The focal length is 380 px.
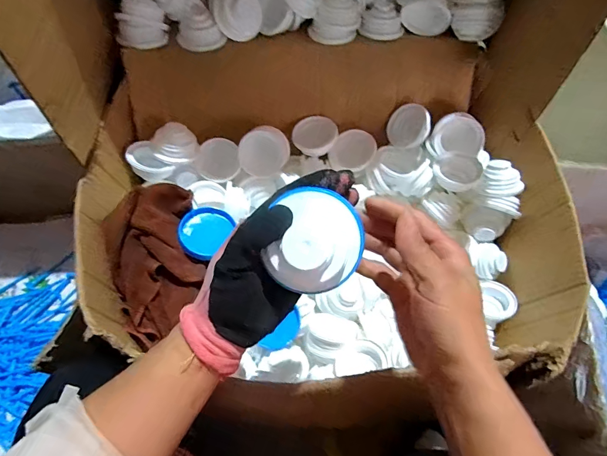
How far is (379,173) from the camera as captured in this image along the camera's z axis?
62.0 cm

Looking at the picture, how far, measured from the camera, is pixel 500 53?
59.1cm

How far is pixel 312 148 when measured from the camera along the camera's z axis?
24.83 inches

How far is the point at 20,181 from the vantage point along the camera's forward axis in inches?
32.50

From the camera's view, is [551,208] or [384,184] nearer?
[551,208]

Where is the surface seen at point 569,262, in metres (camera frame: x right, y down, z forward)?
(0.344, 0.044, 0.490)

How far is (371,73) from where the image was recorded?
0.63 m

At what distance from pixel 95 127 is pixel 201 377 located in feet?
1.26

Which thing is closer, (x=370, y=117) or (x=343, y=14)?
(x=343, y=14)

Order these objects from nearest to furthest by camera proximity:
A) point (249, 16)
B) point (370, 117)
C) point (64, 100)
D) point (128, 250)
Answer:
point (64, 100)
point (128, 250)
point (249, 16)
point (370, 117)

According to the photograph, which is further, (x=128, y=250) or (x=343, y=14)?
(x=343, y=14)

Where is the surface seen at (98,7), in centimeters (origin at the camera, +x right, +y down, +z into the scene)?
(-28.5, -30.7, 53.0)

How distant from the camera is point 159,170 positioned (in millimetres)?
579

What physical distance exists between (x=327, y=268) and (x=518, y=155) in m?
0.47

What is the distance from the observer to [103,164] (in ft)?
1.73

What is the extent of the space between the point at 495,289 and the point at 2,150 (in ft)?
3.16

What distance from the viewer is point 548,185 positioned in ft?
1.79

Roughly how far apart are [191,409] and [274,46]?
53.9cm

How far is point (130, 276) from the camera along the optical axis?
1.595ft

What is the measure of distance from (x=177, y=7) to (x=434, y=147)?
456 mm

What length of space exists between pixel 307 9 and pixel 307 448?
2.372 feet

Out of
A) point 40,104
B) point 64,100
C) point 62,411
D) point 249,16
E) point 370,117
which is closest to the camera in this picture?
point 62,411

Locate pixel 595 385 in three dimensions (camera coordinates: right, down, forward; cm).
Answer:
(33.7, 18.1, 43.8)
